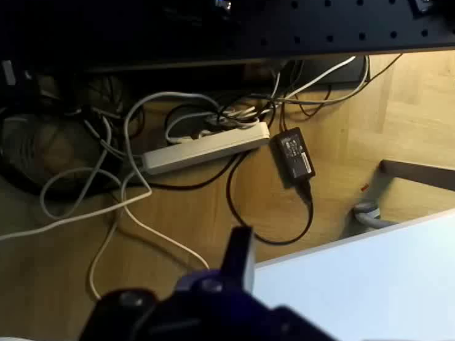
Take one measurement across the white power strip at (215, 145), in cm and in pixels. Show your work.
Physical size ≈ 31.6 cm
Edge pixels: (142, 166), (269, 131)
Size in the image = √((269 - 142)² + (166 - 131)²) = 132 px
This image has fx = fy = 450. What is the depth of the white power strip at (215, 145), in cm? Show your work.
Depth = focal length × physical size / size in the image = 450 × 31.6 / 132 = 107.7 cm
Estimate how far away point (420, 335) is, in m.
0.515
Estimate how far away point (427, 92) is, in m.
1.236
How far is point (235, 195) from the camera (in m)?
1.189
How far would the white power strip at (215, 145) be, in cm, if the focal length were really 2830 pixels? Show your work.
Depth = focal length × physical size / size in the image = 2830 × 31.6 / 132 = 677.5 cm
